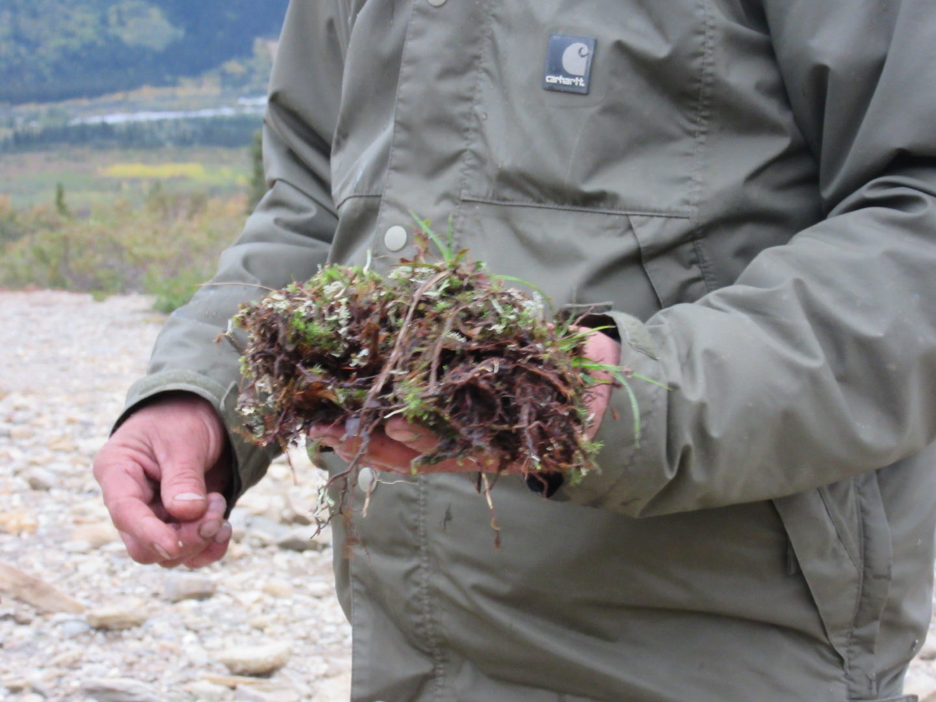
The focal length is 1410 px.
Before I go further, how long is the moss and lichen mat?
21 centimetres.
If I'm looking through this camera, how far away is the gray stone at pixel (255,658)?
172 centimetres.
